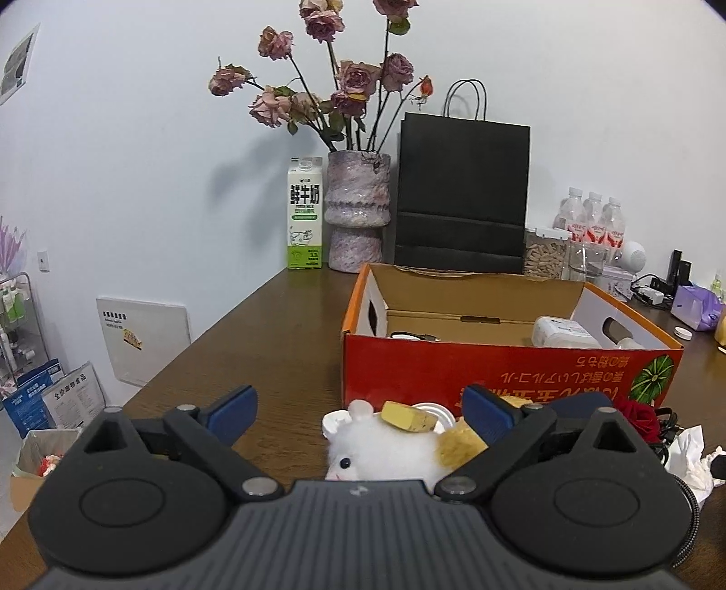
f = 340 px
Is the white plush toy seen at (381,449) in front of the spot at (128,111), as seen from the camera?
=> Yes.
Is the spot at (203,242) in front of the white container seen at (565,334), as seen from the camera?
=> No.
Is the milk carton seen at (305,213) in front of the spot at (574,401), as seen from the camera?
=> No.
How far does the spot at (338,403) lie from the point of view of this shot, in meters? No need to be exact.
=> Around 0.28m.
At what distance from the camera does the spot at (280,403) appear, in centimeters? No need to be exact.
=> Around 27cm.
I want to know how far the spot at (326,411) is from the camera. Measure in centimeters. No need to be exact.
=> Around 27cm.
